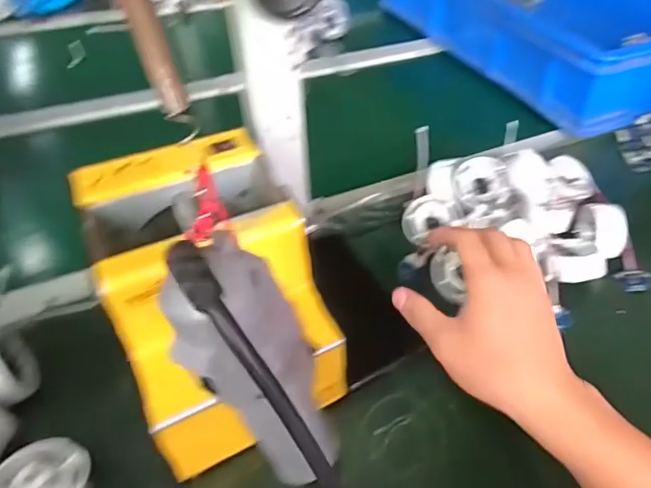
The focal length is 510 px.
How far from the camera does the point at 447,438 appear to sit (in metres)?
0.384

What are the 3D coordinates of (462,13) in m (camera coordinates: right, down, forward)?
(0.232, -0.390, 0.818)

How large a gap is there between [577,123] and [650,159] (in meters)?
0.102

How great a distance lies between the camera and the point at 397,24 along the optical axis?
0.980 metres

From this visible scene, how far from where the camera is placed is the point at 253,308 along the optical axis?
0.183m

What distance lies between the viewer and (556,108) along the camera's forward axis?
65.7cm

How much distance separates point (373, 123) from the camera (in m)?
0.767

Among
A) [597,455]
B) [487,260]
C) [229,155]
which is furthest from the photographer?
[229,155]

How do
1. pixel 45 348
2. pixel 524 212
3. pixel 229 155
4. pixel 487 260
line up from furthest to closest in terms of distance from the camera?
1. pixel 524 212
2. pixel 45 348
3. pixel 229 155
4. pixel 487 260

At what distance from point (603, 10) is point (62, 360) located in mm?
1002

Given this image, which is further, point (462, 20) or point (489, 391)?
point (462, 20)

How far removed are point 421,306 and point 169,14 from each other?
0.870m

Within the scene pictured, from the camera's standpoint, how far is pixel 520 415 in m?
0.302

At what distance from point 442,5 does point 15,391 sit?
77.8 cm

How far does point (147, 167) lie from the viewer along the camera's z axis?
1.266 feet

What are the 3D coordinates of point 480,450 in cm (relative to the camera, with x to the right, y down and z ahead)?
(11.7, 15.4, 38.2)

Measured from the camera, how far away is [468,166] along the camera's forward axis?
0.510 meters

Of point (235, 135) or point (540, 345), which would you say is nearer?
point (540, 345)

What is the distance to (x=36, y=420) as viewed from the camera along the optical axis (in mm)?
427

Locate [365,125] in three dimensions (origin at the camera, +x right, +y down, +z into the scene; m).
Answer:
(0.063, -0.181, 0.767)

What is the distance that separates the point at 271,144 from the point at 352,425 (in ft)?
0.796

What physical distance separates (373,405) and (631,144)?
1.587ft

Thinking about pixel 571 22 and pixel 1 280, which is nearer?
pixel 1 280
